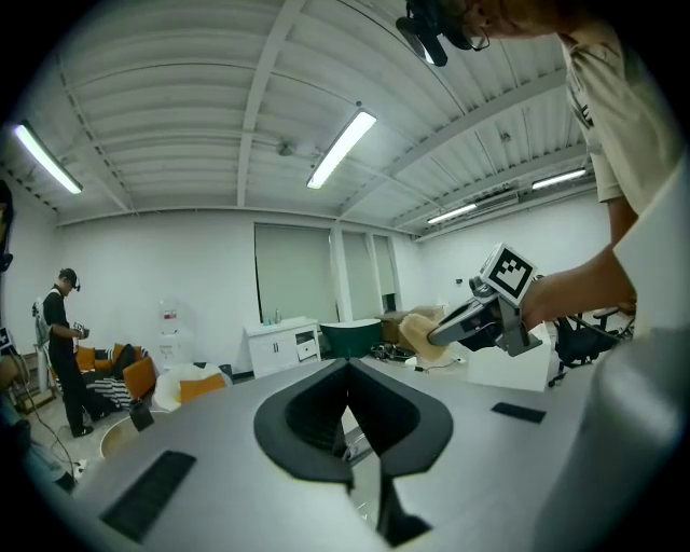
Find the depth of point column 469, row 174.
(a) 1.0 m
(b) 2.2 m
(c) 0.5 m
b
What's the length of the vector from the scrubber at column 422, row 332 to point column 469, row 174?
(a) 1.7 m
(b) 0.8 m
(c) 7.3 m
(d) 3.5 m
d
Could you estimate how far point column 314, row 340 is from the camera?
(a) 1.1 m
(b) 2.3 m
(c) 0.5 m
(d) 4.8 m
b
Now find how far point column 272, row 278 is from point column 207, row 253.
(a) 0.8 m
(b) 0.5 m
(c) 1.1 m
c
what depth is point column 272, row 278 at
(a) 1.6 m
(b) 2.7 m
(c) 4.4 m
b
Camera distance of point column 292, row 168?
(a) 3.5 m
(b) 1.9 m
b
